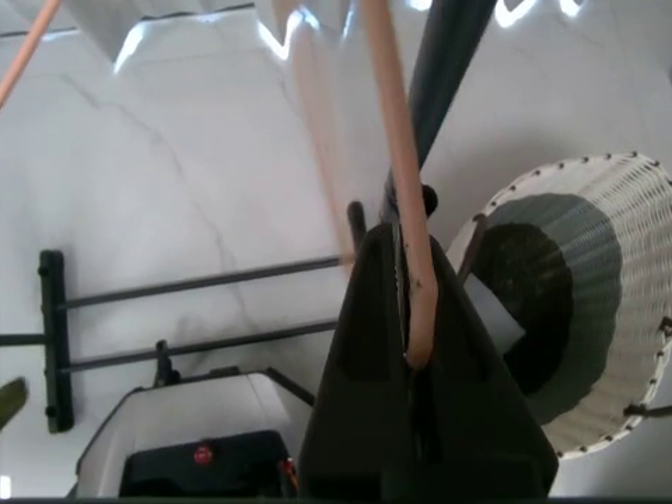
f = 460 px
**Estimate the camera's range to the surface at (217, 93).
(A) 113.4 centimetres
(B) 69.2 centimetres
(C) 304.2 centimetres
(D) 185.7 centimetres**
A

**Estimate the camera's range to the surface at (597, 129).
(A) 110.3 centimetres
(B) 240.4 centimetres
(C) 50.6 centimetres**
A

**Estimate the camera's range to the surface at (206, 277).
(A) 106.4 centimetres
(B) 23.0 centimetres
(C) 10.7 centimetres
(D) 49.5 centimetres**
A

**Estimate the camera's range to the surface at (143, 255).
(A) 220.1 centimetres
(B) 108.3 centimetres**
B

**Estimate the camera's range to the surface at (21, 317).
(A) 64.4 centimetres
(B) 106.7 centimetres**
B

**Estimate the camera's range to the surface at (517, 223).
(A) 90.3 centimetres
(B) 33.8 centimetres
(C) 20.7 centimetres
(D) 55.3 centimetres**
A

